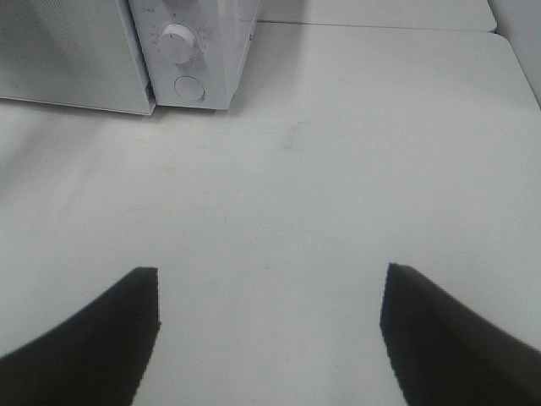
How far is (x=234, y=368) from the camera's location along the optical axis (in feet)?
1.12

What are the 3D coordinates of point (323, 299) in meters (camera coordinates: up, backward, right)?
(-0.101, -0.379, 0.047)

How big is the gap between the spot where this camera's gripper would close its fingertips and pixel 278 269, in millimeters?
283

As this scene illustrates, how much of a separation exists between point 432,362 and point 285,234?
1.097ft

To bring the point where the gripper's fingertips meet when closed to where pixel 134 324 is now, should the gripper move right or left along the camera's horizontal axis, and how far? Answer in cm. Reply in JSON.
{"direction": "left", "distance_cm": 3.2}

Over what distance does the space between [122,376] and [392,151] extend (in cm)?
45.2

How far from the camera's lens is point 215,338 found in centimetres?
35.8

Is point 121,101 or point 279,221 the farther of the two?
point 121,101

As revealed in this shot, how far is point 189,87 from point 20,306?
0.29 metres

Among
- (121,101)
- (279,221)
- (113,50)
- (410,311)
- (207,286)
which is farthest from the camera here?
(121,101)

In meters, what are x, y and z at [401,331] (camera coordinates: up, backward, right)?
(-0.037, -0.108, 0.033)

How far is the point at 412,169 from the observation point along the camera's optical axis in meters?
0.48

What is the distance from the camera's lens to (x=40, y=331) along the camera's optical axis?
0.36 metres

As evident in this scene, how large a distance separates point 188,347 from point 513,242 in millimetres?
323

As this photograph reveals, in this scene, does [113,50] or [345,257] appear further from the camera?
[113,50]

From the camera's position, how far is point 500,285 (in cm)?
38.7

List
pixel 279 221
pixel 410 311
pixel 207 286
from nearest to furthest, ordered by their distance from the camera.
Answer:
1. pixel 410 311
2. pixel 207 286
3. pixel 279 221

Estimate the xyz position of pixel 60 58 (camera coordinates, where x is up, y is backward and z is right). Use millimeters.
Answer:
(150, -500, -246)

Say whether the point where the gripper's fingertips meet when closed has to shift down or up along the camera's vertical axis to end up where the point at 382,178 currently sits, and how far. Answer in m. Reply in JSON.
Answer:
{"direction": "up", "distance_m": 0.041}

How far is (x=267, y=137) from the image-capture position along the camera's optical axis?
1.700 feet

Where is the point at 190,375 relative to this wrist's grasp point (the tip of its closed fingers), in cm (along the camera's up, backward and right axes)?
(-12.0, -21.9, -6.4)

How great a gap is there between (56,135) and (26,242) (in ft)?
0.52

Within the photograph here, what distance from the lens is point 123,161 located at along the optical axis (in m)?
0.49

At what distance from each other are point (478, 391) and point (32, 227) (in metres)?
0.46

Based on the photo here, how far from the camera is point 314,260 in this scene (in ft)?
1.33

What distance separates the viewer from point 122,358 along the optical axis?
3.69 inches
